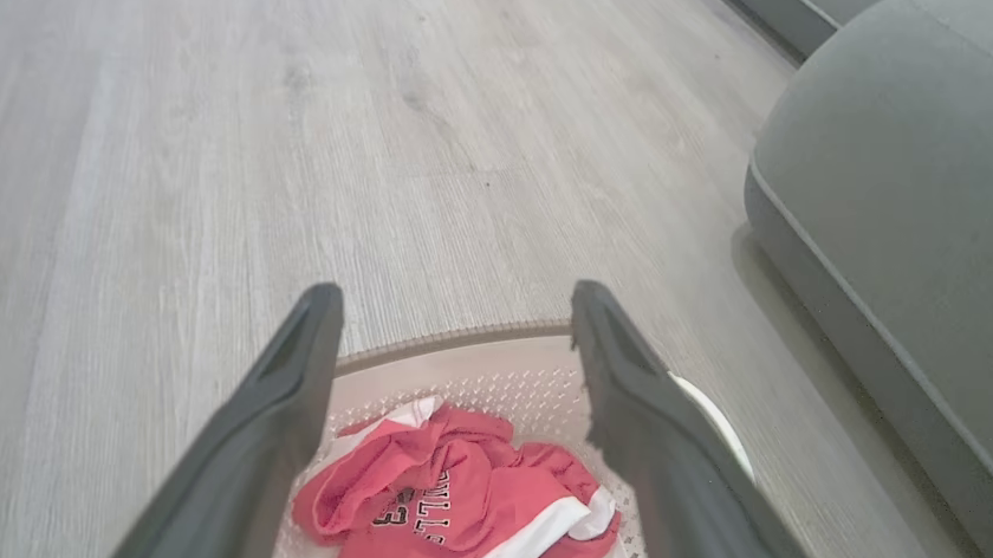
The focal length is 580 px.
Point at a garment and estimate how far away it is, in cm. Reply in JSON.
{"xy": [448, 508], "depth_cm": 41.9}
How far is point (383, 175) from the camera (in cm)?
74.6
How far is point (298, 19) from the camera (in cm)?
97.5
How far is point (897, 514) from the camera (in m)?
0.534
